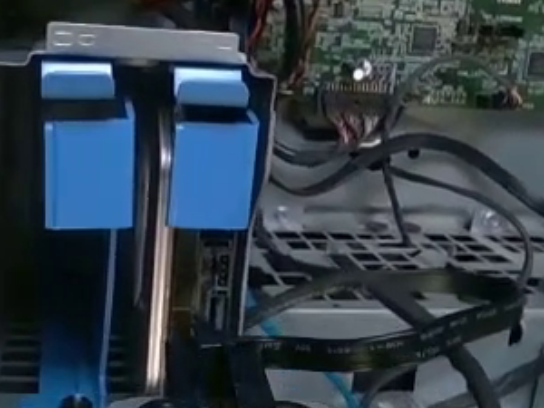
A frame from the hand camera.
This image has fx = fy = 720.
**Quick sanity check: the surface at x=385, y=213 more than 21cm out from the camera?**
Yes.

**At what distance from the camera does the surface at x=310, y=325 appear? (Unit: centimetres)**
25cm.

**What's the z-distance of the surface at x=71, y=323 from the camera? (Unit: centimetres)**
26cm.

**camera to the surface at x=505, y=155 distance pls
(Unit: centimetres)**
37cm.

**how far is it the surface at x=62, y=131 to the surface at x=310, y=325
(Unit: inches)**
5in.

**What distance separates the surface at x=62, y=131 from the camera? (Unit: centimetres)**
16cm.

